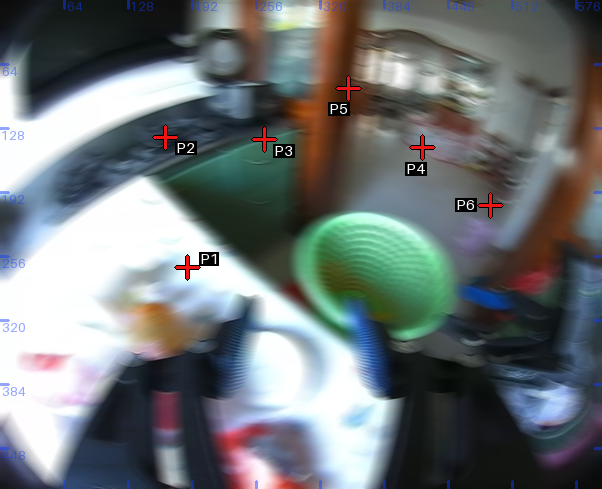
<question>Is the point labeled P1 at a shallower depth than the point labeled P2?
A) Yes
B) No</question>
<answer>A</answer>
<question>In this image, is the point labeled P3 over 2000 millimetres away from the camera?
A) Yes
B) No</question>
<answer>B</answer>
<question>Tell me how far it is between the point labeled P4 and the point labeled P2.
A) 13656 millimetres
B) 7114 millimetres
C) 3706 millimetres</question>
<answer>C</answer>
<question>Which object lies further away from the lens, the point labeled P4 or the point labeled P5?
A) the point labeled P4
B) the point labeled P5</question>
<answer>A</answer>
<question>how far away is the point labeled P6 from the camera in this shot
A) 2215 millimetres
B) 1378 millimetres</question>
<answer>A</answer>
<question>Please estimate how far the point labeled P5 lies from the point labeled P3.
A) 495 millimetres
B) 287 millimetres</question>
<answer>A</answer>
